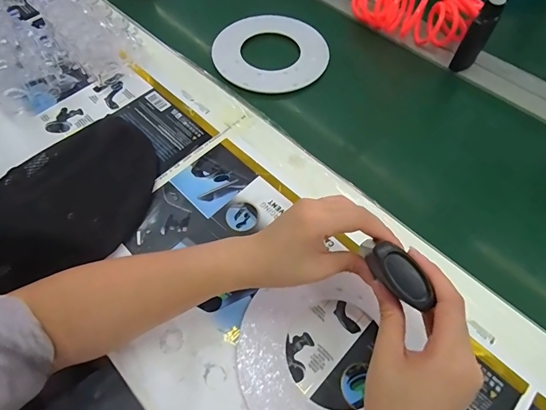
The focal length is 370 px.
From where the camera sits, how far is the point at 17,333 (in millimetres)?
301

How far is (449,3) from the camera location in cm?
61.3

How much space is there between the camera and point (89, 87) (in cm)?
55.6

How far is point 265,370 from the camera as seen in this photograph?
0.378 metres

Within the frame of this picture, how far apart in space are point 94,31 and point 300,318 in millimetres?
477

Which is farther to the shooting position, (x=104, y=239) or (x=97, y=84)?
(x=97, y=84)

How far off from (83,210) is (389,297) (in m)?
0.335

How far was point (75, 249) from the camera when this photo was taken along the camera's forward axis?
411mm

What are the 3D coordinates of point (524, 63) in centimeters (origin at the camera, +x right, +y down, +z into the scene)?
(58.1, -33.0, 86.5)

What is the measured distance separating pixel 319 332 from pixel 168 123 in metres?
0.353

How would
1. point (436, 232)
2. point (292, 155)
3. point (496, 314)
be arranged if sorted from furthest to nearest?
point (436, 232) → point (292, 155) → point (496, 314)

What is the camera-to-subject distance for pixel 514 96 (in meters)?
0.600

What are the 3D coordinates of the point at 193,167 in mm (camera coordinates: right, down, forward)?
(-108, -51, 494)

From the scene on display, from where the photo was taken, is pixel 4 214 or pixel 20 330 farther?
pixel 4 214

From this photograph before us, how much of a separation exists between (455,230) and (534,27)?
51.6 cm

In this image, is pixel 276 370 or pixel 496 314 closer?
pixel 276 370

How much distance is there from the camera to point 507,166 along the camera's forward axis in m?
0.631

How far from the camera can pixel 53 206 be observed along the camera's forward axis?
395mm

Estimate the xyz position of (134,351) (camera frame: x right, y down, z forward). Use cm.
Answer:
(-14.1, 14.8, 37.9)

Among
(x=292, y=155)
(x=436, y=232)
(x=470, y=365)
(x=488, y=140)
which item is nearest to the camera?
(x=470, y=365)

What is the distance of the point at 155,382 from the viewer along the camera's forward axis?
0.368 metres

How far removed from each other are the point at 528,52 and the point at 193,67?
0.770 m

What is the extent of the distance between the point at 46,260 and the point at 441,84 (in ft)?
2.071
